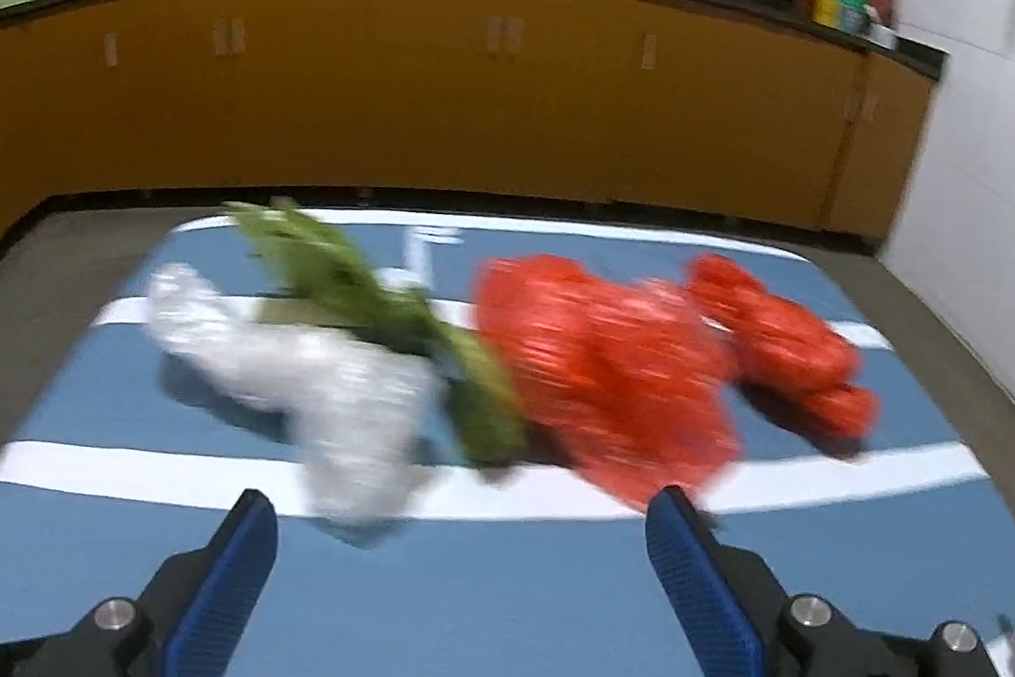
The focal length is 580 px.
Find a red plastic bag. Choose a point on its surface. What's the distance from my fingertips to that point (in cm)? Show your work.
Where the fingertips would meet: pixel (463, 502), depth: about 13.1 cm
Red plastic bag: pixel (620, 371), depth: about 22.6 cm
Ahead = object depth - fingertip depth = 22.6 - 13.1 = 9.5 cm
Right of the fingertips: about 6.3 cm
Down from the fingertips: about -2.7 cm
Total distance = sqrt(ahead^2 + right^2 + down^2) = sqrt(9.5^2 + 6.3^2 + (-2.7)^2) = 11.7 cm
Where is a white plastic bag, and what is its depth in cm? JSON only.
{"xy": [355, 401], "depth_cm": 20.8}
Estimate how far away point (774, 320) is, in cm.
27.7
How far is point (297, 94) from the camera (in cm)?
144.9
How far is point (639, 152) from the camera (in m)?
1.578
